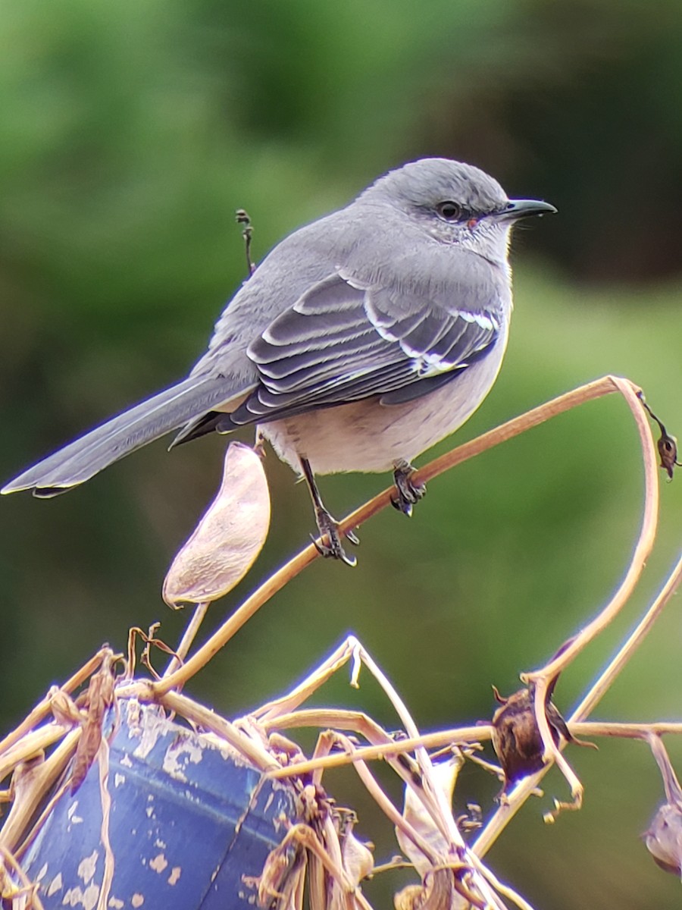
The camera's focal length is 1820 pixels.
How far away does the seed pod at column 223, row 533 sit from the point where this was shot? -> About 56.4 cm
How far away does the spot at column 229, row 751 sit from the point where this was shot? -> About 56.3 cm
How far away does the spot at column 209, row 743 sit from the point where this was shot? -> About 56.3 cm
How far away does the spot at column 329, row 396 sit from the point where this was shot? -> About 83.3 cm
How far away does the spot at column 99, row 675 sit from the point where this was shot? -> About 54.3 cm
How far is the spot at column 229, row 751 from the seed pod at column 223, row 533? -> About 6.7 cm
